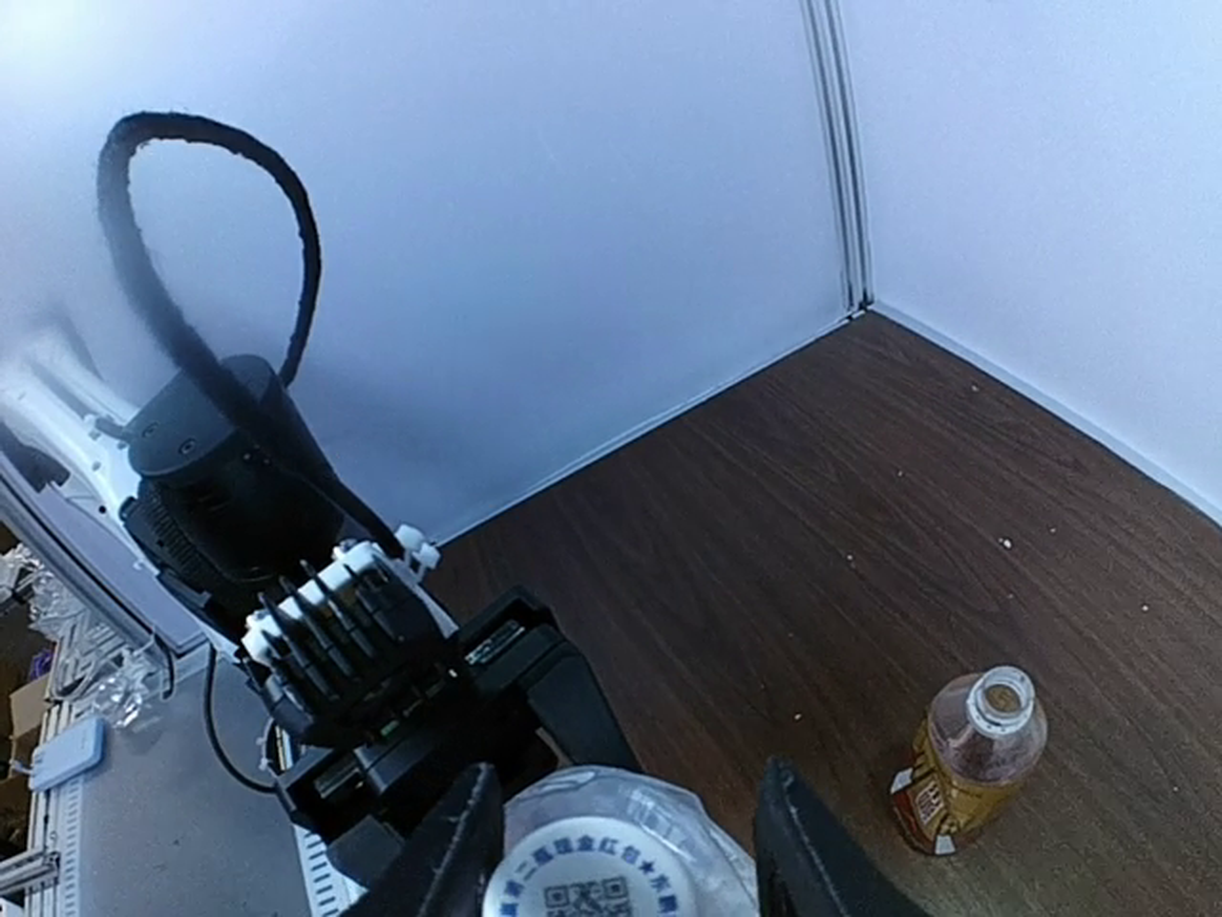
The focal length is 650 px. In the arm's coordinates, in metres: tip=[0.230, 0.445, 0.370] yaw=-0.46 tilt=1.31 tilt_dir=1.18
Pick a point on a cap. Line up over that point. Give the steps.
Cap: pixel (602, 870)
Spot straight below the gripper: (664, 842)
Error right in the image ~ -0.012 m
Error up in the image ~ -0.006 m
Image right, in the arm's axes = (cos(yaw), sin(yaw)) = (cos(-0.46), sin(-0.46)) = (0.896, -0.444)
Image up, in the arm's axes = (-sin(yaw), cos(yaw)) = (0.444, 0.896)
Move = error right * image right + error up * image up = -0.012 * (0.896, -0.444) + (-0.006) * (0.444, 0.896) = (-0.013, 0.000) m
Target = tip + move = (0.230, 0.445) + (-0.013, 0.000) = (0.217, 0.445) m
Length of the move = sqrt((-0.013)**2 + 0.000**2) = 0.013 m
Lined up before the move (within 0.02 m)? 0.013 < 0.02, so yes
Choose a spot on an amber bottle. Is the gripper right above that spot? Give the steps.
Amber bottle: pixel (972, 763)
Spot straight below the gripper: (664, 842)
Error right in the image ~ 0.111 m
Error up in the image ~ 0.064 m
Image right, in the arm's axes = (cos(yaw), sin(yaw)) = (cos(-0.46), sin(-0.46)) = (0.896, -0.444)
Image up, in the arm's axes = (-sin(yaw), cos(yaw)) = (0.444, 0.896)
Move = error right * image right + error up * image up = 0.111 * (0.896, -0.444) + 0.064 * (0.444, 0.896) = (0.128, 0.008) m
Target = tip + move = (0.230, 0.445) + (0.128, 0.008) = (0.358, 0.453) m
Length of the move = sqrt(0.128**2 + 0.008**2) = 0.128 m
Lined up (within 0.02 m)? 0.128 >= 0.02, so no
